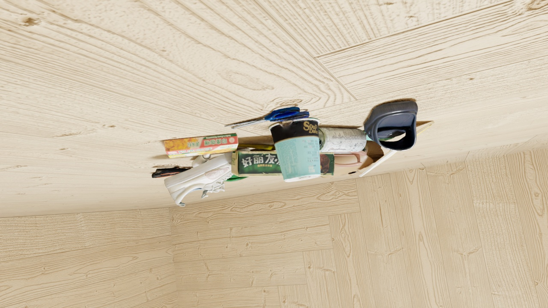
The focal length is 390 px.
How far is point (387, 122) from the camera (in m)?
0.830
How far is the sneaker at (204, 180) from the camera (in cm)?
103.0
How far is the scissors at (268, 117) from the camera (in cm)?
73.9
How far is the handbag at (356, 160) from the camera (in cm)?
117.3
